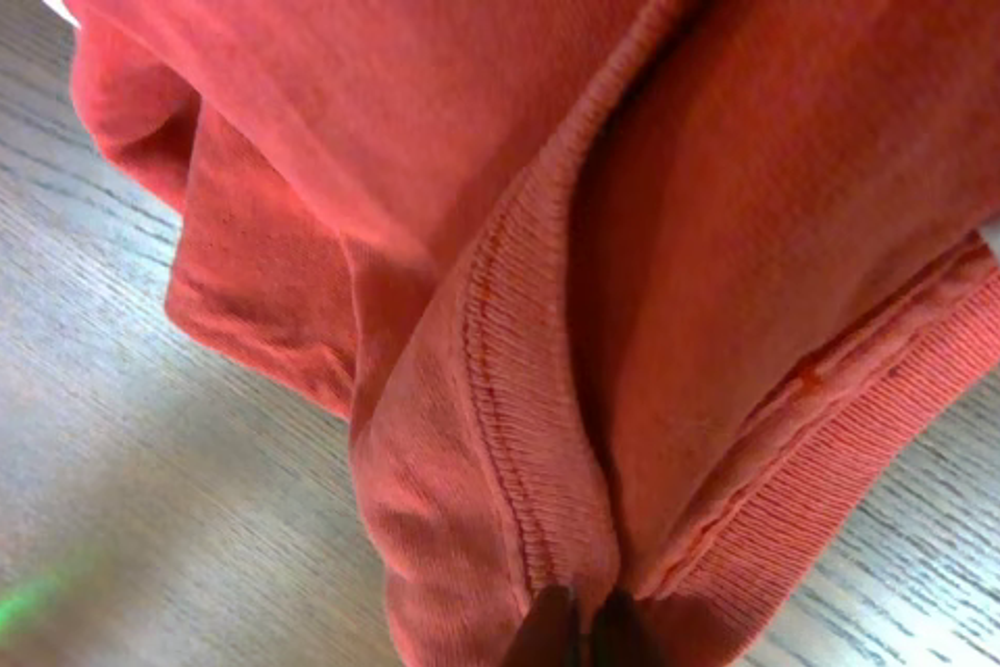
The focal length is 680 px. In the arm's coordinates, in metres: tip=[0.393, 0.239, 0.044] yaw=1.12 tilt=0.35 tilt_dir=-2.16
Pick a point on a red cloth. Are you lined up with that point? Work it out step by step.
Red cloth: pixel (578, 226)
Going straight down, the gripper lands at: (671, 452)
Error right in the image ~ -0.008 m
Error up in the image ~ 0.052 m
Image right, in the arm's axes = (cos(yaw), sin(yaw)) = (cos(1.12), sin(1.12)) = (0.436, 0.900)
Image up, in the arm's axes = (-sin(yaw), cos(yaw)) = (-0.900, 0.436)
Move = error right * image right + error up * image up = -0.008 * (0.436, 0.900) + 0.052 * (-0.900, 0.436) = (-0.050, 0.015) m
Goal = tip + move = (0.393, 0.239) + (-0.050, 0.015) = (0.343, 0.254) m
Length of the move = sqrt((-0.050)**2 + 0.015**2) = 0.052 m
Lined up (within 0.02 m)? 0.052 >= 0.02, so no
